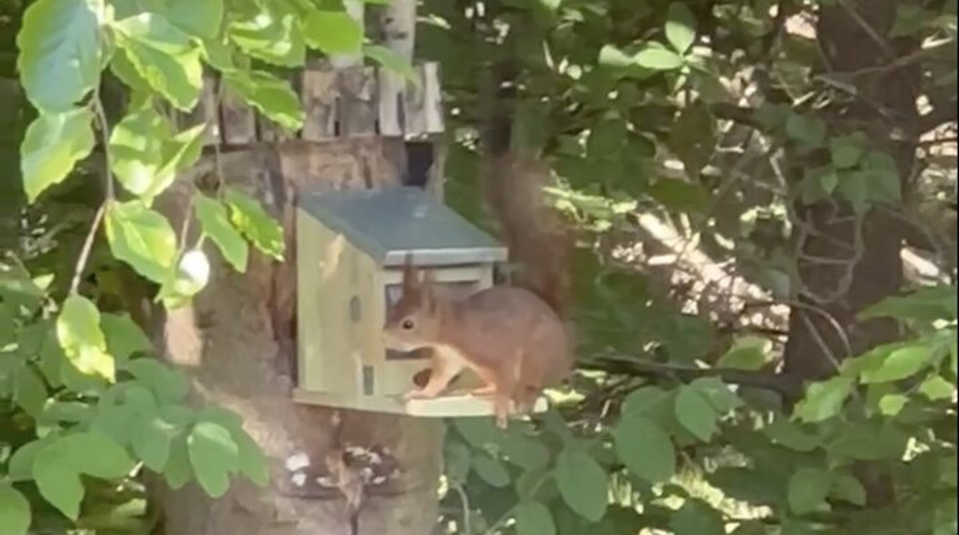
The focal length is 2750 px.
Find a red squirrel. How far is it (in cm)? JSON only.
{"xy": [497, 314], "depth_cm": 273.7}
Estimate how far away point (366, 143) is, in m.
2.864
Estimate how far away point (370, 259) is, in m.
2.771
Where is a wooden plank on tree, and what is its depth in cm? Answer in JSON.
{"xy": [319, 103], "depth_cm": 282.6}
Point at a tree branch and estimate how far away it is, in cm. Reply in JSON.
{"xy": [695, 374], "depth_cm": 344.7}
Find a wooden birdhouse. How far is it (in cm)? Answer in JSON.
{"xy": [366, 288], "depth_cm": 279.0}
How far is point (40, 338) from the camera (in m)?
2.919
